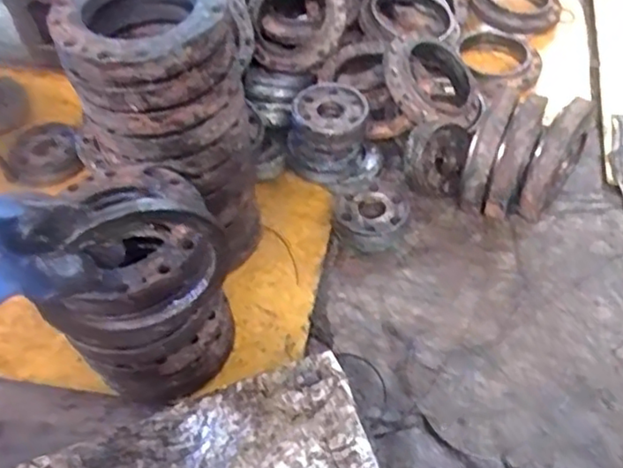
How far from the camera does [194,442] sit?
825 millimetres

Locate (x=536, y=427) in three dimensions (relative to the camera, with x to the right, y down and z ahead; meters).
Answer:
(0.290, 0.249, 0.819)

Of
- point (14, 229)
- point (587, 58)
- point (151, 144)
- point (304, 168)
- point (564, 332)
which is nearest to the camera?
point (14, 229)

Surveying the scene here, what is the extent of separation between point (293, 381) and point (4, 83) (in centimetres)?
81.6

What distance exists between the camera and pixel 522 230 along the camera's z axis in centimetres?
102.6

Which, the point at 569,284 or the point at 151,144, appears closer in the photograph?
the point at 151,144

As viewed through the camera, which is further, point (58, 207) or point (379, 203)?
point (379, 203)

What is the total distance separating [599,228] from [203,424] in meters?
0.682

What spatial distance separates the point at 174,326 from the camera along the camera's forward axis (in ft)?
2.507

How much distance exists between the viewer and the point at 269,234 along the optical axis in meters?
1.006

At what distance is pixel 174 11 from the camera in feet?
2.702

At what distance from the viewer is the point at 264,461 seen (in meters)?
0.780

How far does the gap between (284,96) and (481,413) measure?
60.6 cm

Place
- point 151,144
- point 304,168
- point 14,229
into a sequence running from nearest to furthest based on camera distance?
point 14,229
point 151,144
point 304,168

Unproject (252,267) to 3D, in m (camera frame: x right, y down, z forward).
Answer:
(-0.089, 0.051, 0.978)

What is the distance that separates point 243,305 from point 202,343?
14.4 cm

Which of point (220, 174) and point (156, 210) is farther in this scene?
point (220, 174)

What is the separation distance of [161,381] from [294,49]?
64.5 cm

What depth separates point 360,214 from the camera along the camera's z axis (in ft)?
3.319

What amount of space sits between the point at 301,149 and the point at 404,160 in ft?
0.546

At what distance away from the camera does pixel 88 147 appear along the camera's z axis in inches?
43.64

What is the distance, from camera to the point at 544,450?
80.5 cm

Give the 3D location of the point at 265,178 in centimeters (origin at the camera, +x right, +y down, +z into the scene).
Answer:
(-7.6, -8.9, 106.0)
